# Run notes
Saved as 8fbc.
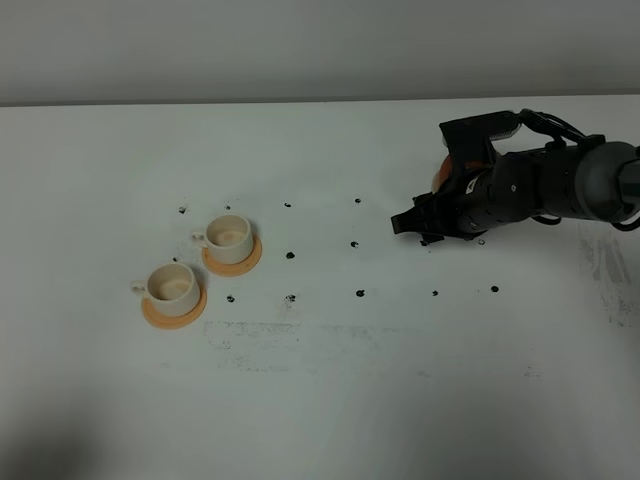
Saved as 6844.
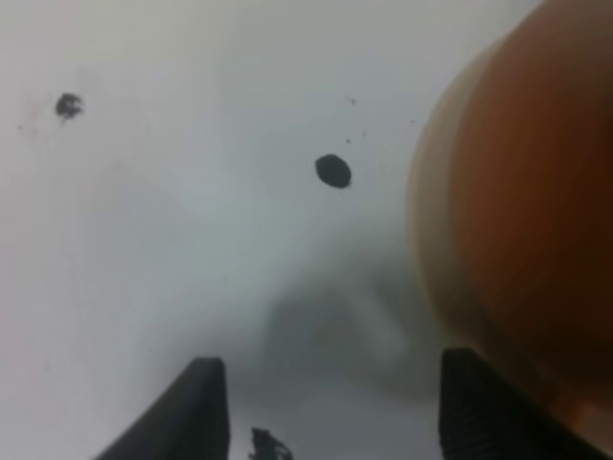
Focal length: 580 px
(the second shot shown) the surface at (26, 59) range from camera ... 16 centimetres
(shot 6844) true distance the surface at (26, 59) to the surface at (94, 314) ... 7 centimetres
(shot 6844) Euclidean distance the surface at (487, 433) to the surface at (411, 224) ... 7 centimetres
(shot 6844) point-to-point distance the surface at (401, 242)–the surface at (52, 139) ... 10 centimetres
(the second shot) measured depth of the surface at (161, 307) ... 15 centimetres
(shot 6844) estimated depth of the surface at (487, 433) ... 9 centimetres
